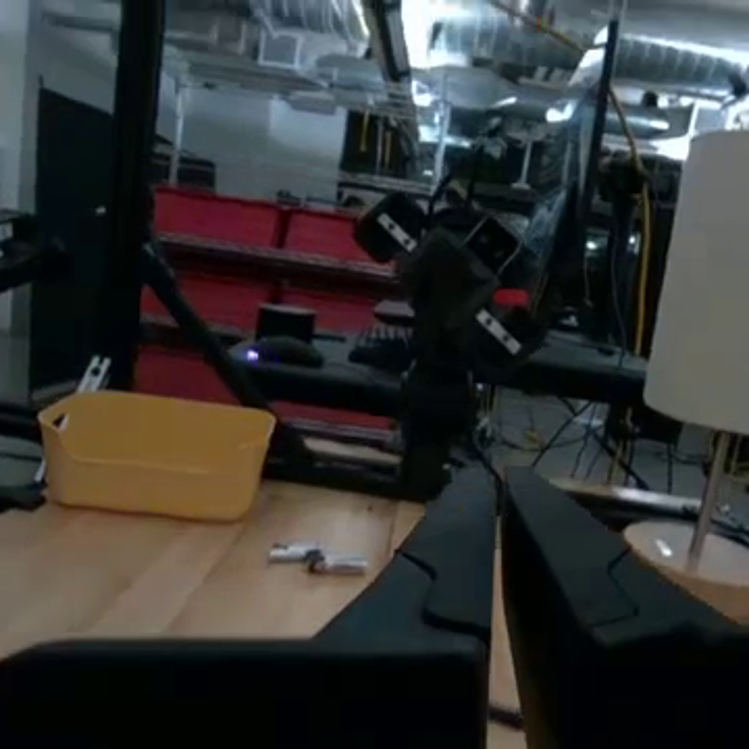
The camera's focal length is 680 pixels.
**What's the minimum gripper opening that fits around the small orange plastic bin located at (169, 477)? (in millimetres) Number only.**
185

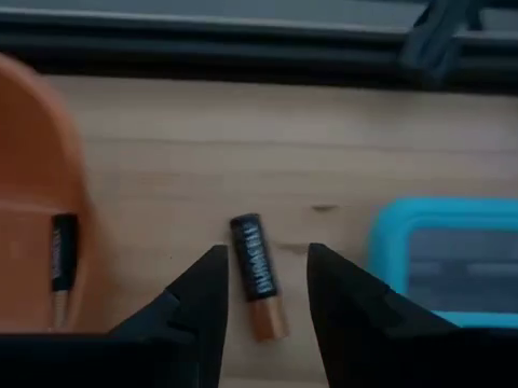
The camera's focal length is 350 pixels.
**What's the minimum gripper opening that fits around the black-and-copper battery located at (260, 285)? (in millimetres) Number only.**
12

